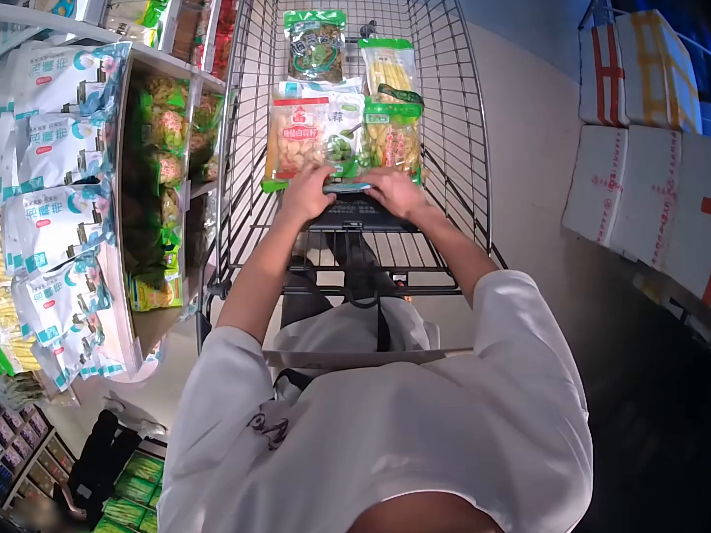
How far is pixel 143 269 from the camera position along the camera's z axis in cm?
77.3

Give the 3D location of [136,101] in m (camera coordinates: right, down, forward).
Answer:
(-0.557, -0.445, 0.548)

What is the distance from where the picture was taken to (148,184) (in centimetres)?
67.8

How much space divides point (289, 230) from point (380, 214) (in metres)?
0.251

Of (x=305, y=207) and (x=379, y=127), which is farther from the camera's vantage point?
(x=379, y=127)

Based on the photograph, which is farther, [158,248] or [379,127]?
[158,248]

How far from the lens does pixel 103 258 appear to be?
0.507 m

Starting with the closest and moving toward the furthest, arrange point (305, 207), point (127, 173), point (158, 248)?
point (305, 207) < point (127, 173) < point (158, 248)

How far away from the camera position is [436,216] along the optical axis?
46.7 cm

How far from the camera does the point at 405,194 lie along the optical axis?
49.7 centimetres

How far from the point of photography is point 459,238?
0.437 metres

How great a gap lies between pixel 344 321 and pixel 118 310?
0.536m

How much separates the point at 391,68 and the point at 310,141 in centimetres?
30.1

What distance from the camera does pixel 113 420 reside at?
1.701 meters

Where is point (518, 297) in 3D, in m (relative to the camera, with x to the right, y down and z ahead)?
(0.203, 0.038, 0.332)

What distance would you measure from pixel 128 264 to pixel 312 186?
0.681 metres

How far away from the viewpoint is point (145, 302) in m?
0.802

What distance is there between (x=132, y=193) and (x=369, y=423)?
82.5cm

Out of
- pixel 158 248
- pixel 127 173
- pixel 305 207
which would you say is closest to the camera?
pixel 305 207

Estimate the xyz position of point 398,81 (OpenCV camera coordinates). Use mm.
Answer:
(127, -468, 660)

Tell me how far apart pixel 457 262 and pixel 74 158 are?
68.0 centimetres

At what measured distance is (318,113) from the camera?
604 mm
